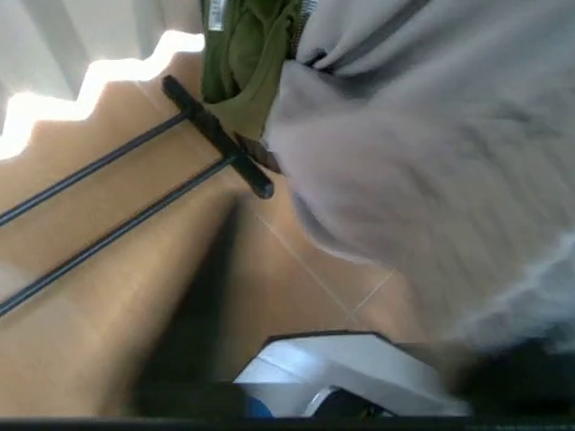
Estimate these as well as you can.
Question: Point column 23, row 400 — depth in metres? Use a full sentence.
Answer: Point column 23, row 400 has a depth from the camera of 0.67 meters.

Question: In terms of distance from the camera, does point column 89, row 50 exceed point column 47, row 286?
Answer: Yes.

Question: What's the camera's distance to point column 101, row 35 in metres? Use a full sentence.
Answer: The z-distance from the camera to point column 101, row 35 is 0.83 meters.

Question: Is point column 70, row 331 nearer than 1 meter to the camera or not?
Answer: Yes.

Question: Point column 101, row 35 from point column 89, row 50, distance in metres? Use a full sentence.
Answer: The estimated distance from point column 89, row 50 to point column 101, row 35 is 0.05 meters.

